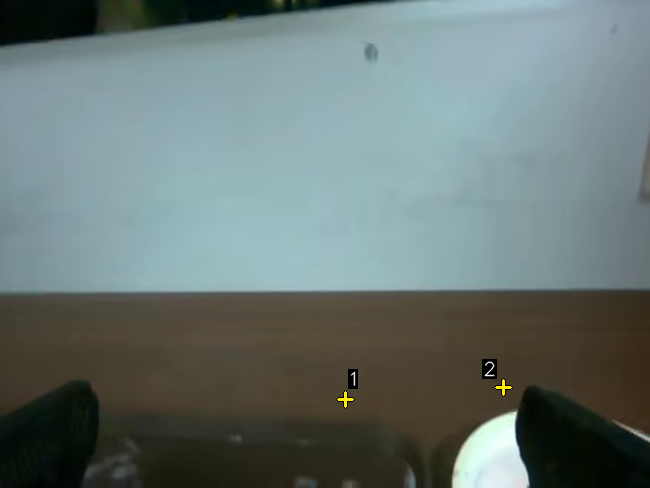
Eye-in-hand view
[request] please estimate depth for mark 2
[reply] 18.5 in.
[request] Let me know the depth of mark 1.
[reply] 18.4 in.
